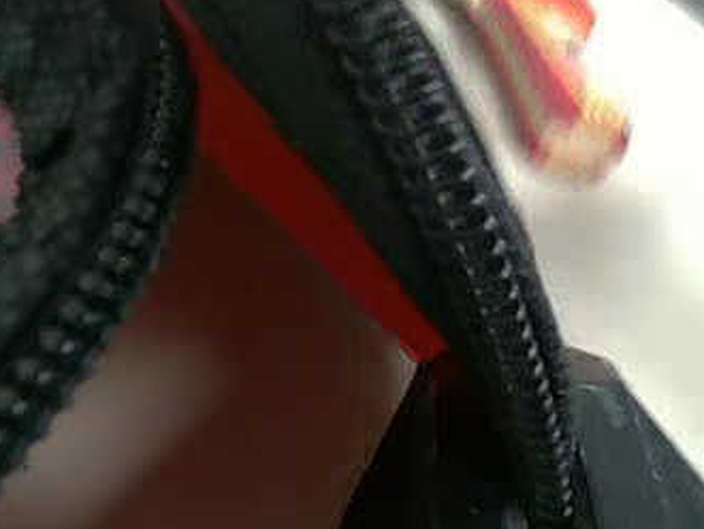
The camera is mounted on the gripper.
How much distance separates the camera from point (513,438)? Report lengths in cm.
About 6 cm.
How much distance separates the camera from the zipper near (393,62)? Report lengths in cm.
About 5 cm.
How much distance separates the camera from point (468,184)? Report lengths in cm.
About 5 cm.
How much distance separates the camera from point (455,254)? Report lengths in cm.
About 6 cm.
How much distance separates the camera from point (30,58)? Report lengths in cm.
About 6 cm.
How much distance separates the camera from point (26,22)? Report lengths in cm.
About 6 cm.
